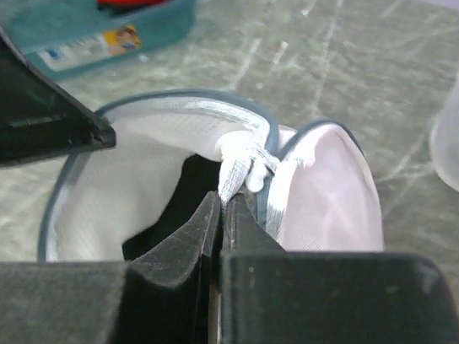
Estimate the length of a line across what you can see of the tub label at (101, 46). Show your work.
Real size ≈ 12.6 cm
Edges: (45, 62), (137, 36)
Size in the image = √((137 - 45)² + (62 - 36)²) = 96 px
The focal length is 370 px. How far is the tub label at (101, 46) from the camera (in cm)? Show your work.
Distance from the camera = focal length · real size / size in the image = 370 · 12.6 / 96 = 48.6 cm
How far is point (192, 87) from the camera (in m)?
0.503
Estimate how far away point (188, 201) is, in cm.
27.7
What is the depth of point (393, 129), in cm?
44.0
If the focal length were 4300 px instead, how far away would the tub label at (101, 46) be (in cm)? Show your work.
Distance from the camera = focal length · real size / size in the image = 4300 · 12.6 / 96 = 564.4 cm
